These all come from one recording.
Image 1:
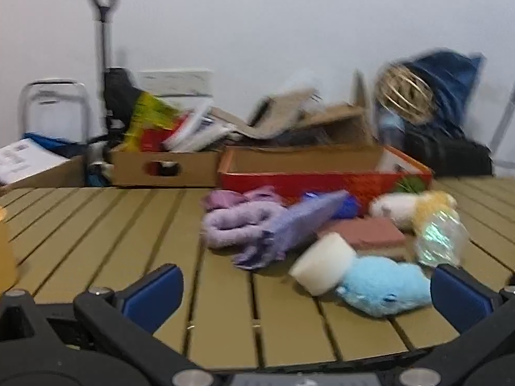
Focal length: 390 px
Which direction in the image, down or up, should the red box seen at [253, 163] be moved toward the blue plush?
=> down
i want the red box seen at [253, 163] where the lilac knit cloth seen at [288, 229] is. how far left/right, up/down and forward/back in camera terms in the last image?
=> 0.090 metres right / 0.075 metres down / 0.388 metres back
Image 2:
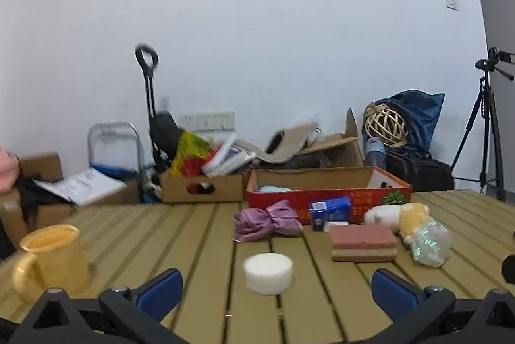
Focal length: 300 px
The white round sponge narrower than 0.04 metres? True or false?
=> false
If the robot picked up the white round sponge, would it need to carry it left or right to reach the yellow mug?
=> left
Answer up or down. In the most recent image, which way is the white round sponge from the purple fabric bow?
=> down
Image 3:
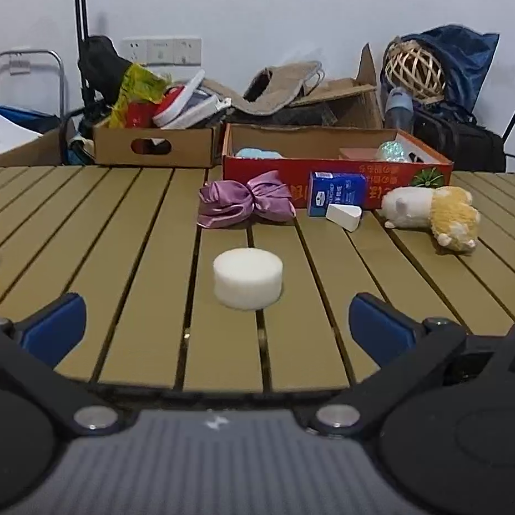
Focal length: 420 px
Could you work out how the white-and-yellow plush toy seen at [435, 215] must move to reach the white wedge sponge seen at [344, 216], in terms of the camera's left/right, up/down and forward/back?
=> 0.098 metres left / 0.003 metres down / 0.057 metres forward
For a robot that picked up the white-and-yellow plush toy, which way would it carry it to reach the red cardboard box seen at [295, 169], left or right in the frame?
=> left
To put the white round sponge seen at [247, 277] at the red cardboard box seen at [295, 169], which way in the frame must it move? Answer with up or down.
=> up
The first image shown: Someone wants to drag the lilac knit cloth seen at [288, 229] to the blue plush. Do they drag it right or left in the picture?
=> right
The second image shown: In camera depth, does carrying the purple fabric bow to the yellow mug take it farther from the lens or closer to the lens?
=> closer
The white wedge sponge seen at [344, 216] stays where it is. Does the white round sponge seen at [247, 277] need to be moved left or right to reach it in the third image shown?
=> right
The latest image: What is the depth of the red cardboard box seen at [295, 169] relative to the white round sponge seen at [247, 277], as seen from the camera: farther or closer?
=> farther
